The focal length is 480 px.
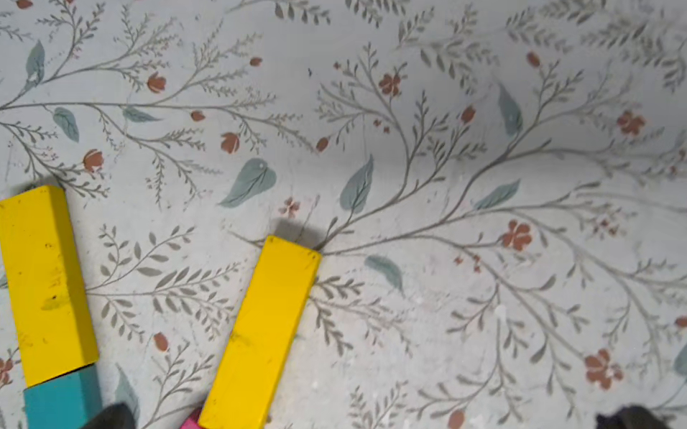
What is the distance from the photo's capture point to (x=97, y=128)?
0.290 m

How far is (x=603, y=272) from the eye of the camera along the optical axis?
256 mm

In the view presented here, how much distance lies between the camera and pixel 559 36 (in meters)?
0.271

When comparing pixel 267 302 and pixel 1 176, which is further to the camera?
pixel 1 176

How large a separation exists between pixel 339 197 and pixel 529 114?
11.8 centimetres

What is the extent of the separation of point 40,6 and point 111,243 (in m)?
0.147

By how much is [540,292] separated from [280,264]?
13.9cm

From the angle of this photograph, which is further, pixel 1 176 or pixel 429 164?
pixel 1 176

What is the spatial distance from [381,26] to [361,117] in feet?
0.179

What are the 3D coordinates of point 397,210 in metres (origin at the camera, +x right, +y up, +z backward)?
(0.031, 0.003, -0.269)

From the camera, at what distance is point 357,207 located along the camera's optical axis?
0.272 m

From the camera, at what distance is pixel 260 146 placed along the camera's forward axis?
11.02 inches

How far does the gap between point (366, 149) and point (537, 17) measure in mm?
128

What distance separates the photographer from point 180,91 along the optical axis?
288 mm

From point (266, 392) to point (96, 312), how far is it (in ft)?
0.341

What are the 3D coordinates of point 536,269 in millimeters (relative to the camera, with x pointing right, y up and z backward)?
(105, -27, -260)

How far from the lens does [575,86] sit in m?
0.268

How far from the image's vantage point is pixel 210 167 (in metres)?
0.281

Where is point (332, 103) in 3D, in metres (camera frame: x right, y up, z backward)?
(-0.006, 0.061, -0.279)

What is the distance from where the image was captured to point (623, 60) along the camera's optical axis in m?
0.267

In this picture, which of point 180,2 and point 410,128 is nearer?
point 410,128
